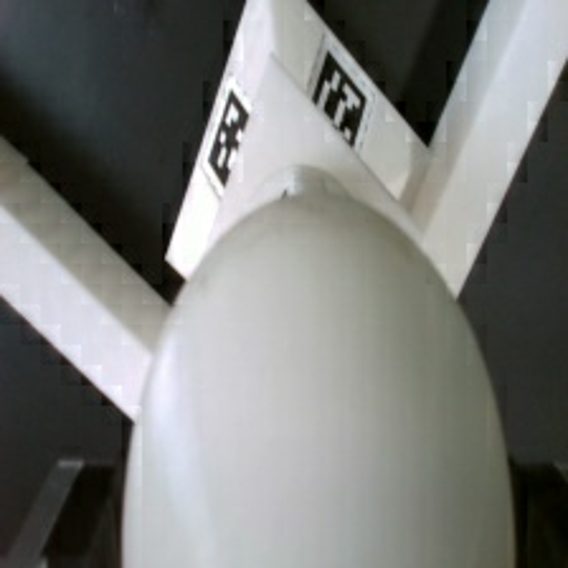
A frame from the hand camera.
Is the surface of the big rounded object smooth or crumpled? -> It looks smooth.
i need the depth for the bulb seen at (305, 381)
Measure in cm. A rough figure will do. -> 5 cm
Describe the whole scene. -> A smooth, rounded, pale grey-white object fills the middle and bottom of the view. Behind it are white angled pieces, some carrying black-and-white square-patterned tags. The background is dark, and there are dark parts in the bottom corners.
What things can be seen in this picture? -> A large rounded off-white object, white bars, black-and-white patterned tags, and dark parts at the bottom corners are in view.
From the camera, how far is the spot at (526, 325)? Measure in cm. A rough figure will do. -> 20 cm
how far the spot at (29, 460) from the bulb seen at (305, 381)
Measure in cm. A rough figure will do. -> 21 cm
